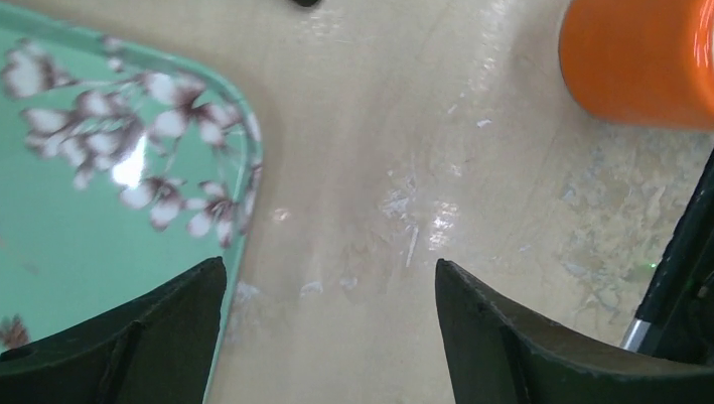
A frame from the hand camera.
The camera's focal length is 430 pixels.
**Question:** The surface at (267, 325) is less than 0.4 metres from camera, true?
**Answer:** yes

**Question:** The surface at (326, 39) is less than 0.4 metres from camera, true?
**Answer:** yes

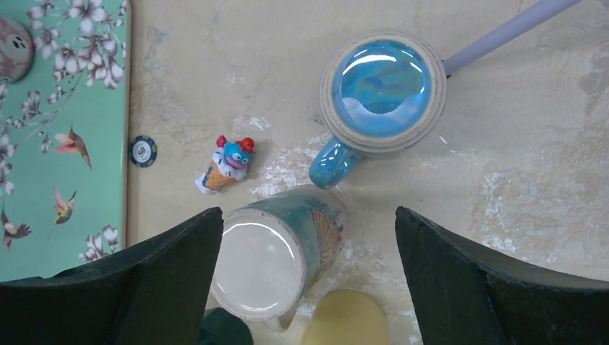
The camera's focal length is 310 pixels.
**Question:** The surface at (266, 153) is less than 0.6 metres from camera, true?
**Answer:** yes

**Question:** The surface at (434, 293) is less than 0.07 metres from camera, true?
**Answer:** no

